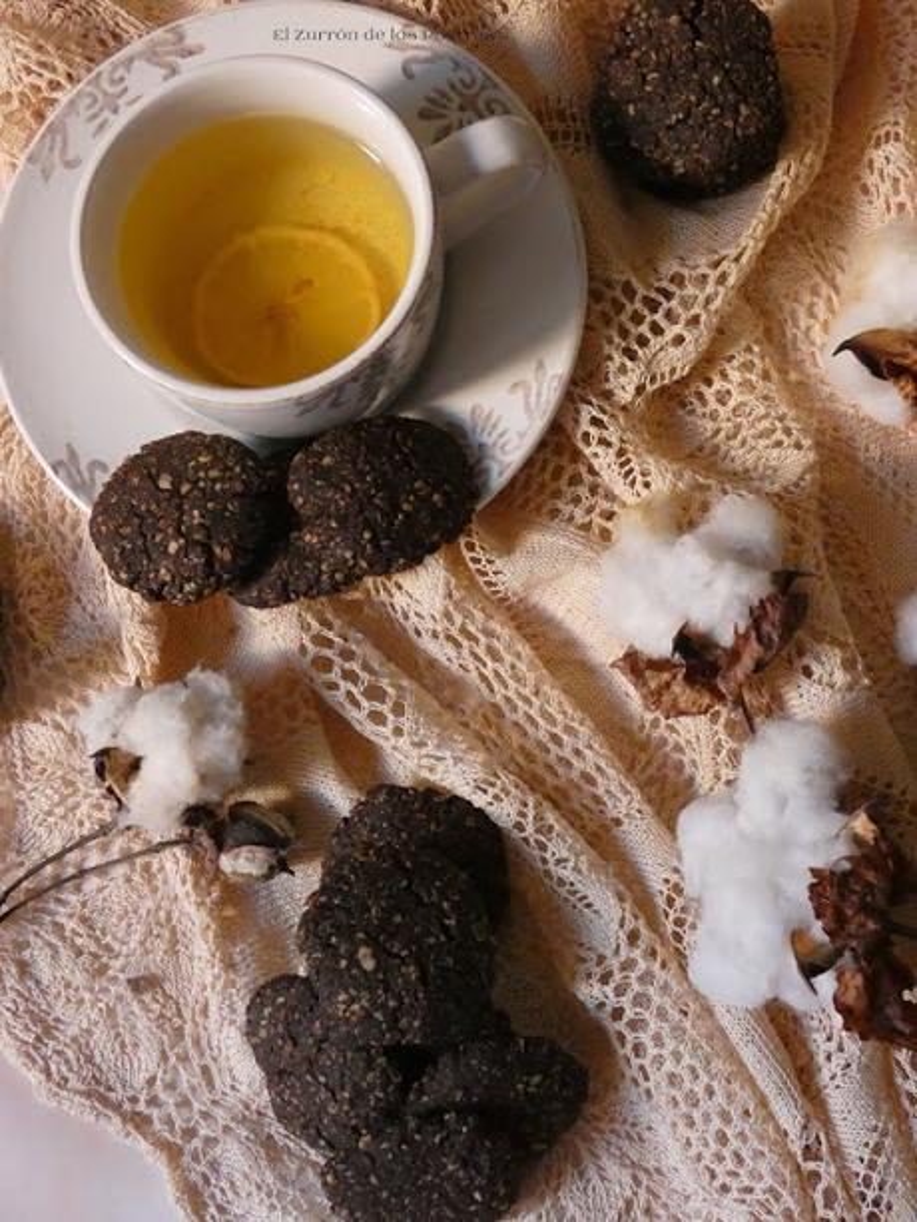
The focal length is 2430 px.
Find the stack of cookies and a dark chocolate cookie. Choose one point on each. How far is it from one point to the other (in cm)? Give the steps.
Stack of cookies: at (411, 1021), depth ≈ 60.7 cm
Dark chocolate cookie: at (399, 951), depth ≈ 60.9 cm
Offset in the image plane ≈ 1.7 cm
Depth offset = 60.9 - 60.7 = 0.2 cm
Distance = √(offset in the image plane² + depth offset²) = √(1.7² + 0.2²) = 1.7 cm
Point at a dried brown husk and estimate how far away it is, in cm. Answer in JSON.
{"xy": [714, 662], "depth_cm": 62.0}
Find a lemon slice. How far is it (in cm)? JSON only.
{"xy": [284, 305], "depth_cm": 63.3}
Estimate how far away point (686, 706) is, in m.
0.629
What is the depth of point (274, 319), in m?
0.633
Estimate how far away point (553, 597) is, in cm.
65.7
